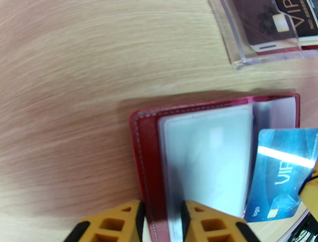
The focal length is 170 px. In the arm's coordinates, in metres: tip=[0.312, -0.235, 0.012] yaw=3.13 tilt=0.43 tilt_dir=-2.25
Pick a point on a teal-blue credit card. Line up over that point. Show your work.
Teal-blue credit card: pixel (278, 175)
Where the gripper would land: (163, 205)
Gap right in the image ≈ 0.078 m
Gap up in the image ≈ 0.013 m
Image right, in the arm's axes = (cos(yaw), sin(yaw)) = (cos(3.13), sin(3.13)) = (-1.000, 0.012)
Image up, in the arm's axes = (-sin(yaw), cos(yaw)) = (-0.012, -1.000)
Move = gap right × image right + gap up × image up = 0.078 × (-1.000, 0.012) + 0.013 × (-0.012, -1.000) = (-0.078, -0.012) m
Goal = tip + move = (0.312, -0.235) + (-0.078, -0.012) = (0.234, -0.247) m
Distance to move = √((-0.078)² + (-0.012)²) = 0.079 m
Lined up before the move (within 0.02 m)? 0.079 ≥ 0.02, so no
